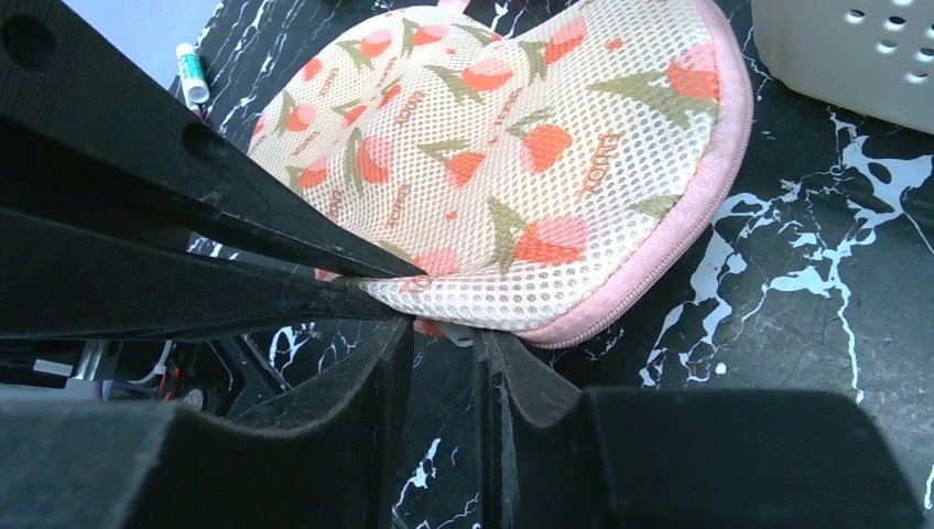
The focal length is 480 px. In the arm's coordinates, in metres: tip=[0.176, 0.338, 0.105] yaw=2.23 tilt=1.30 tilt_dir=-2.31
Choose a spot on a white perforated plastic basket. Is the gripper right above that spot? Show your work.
White perforated plastic basket: pixel (845, 49)
Going straight down, the gripper lands at: (441, 324)
Error right in the image ~ 0.128 m
Error up in the image ~ 0.084 m
Image right, in the arm's axes = (cos(yaw), sin(yaw)) = (cos(2.23), sin(2.23)) = (-0.612, 0.790)
Image up, in the arm's axes = (-sin(yaw), cos(yaw)) = (-0.790, -0.612)
Move = error right * image right + error up * image up = 0.128 * (-0.612, 0.790) + 0.084 * (-0.790, -0.612) = (-0.145, 0.050) m
Goal = tip + move = (0.176, 0.338) + (-0.145, 0.050) = (0.031, 0.388) m
Length of the move = sqrt((-0.145)**2 + 0.050**2) = 0.153 m
Lined up (within 0.02 m)? 0.153 >= 0.02, so no
